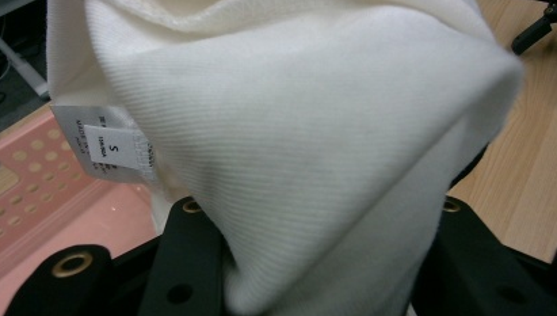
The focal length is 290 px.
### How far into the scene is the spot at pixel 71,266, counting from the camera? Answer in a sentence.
The depth of the spot at pixel 71,266 is 6.1 centimetres.

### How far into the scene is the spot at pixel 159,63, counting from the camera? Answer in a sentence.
The depth of the spot at pixel 159,63 is 6.3 centimetres.

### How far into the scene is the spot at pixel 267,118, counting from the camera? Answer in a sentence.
The depth of the spot at pixel 267,118 is 5.4 centimetres.

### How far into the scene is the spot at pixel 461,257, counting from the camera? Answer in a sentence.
The depth of the spot at pixel 461,257 is 6.0 centimetres.

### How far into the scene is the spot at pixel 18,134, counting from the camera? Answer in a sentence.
The depth of the spot at pixel 18,134 is 23.7 centimetres.

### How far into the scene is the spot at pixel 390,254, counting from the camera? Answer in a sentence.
The depth of the spot at pixel 390,254 is 6.0 centimetres.

